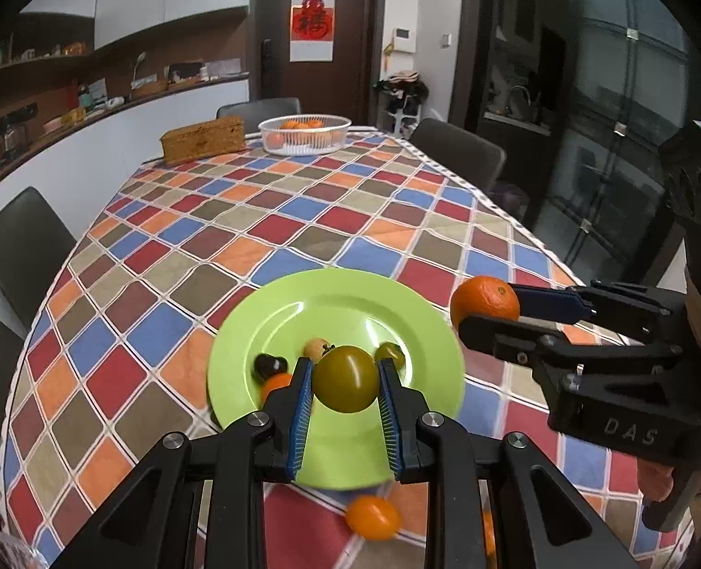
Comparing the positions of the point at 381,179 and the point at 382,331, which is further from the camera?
the point at 381,179

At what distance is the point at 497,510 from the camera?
5.3 centimetres

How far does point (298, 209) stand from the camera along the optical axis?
0.458 m

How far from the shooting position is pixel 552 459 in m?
0.174

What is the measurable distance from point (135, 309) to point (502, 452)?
0.375 metres

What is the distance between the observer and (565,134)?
0.916m

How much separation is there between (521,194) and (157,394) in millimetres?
2574

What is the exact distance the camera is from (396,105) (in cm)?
178.0

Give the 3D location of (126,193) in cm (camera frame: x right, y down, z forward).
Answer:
(-58.5, -24.7, 55.4)

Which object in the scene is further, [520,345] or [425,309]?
[425,309]

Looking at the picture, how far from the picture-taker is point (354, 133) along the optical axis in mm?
916

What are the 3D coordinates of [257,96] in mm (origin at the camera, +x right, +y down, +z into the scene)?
(-657, -1355, 1657)

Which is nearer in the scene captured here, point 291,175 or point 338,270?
point 338,270

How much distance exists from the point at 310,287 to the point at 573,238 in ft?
4.495

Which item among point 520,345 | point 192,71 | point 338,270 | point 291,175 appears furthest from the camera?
point 192,71

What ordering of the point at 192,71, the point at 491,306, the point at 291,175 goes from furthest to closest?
1. the point at 192,71
2. the point at 291,175
3. the point at 491,306

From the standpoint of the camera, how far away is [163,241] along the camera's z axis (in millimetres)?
383

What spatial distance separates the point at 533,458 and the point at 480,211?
53.3 cm

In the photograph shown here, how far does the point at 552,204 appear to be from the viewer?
1139 mm

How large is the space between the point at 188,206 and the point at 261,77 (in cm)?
186.9

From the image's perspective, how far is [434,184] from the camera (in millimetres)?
586

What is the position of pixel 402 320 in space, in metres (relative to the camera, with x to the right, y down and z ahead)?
(0.051, 0.035, 0.276)

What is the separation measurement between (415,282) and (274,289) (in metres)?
0.165
